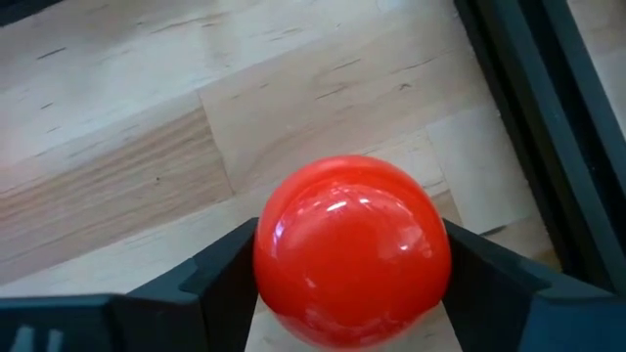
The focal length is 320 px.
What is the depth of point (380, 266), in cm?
7.5
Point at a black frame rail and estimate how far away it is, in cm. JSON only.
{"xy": [535, 63], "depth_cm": 9.8}
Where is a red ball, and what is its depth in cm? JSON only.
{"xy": [353, 263], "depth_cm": 7.5}
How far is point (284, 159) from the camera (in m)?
0.118
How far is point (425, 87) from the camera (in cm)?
11.5
